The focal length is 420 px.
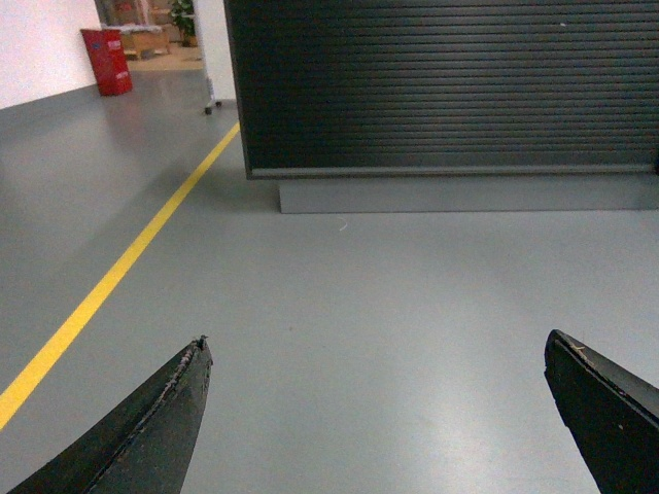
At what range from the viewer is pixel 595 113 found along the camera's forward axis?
123.7 cm

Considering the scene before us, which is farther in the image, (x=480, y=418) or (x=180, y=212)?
(x=180, y=212)

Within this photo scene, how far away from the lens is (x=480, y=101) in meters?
1.220

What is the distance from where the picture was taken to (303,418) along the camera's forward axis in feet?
2.423

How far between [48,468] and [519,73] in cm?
137.0

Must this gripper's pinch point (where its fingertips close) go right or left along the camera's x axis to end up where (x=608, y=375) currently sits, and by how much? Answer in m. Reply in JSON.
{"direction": "right", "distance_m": 0.044}

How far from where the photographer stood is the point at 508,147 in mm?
1290

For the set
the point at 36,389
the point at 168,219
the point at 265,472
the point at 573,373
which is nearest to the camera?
the point at 573,373

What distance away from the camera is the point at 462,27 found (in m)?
1.122

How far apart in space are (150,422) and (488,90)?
1.328 meters

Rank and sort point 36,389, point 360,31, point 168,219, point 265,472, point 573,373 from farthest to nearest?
point 168,219 → point 360,31 → point 36,389 → point 265,472 → point 573,373

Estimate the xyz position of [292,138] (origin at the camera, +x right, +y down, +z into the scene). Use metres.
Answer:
(-0.143, -0.362, 1.280)

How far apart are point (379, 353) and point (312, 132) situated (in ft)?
2.384

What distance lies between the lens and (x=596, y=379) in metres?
0.081

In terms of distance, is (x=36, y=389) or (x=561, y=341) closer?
(x=561, y=341)

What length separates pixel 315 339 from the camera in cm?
91.4

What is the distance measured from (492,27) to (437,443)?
1.066m

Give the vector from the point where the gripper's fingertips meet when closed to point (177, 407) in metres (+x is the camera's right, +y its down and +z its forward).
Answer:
(-0.041, 0.008, -0.018)

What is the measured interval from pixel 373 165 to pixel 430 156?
183 millimetres

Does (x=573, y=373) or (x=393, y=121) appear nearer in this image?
(x=573, y=373)

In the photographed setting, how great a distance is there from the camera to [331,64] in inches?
46.13

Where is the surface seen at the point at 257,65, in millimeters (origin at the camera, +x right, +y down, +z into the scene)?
(-231, -542, 1175)

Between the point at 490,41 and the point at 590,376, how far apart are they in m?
1.279

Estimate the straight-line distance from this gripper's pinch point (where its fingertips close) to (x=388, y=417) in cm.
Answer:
69.6

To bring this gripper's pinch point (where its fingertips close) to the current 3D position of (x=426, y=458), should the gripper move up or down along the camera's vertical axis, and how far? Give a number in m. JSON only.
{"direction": "down", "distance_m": 0.311}

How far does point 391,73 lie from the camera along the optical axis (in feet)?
3.877

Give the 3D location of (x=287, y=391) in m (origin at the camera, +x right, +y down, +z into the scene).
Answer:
(-0.098, 0.261, 0.789)
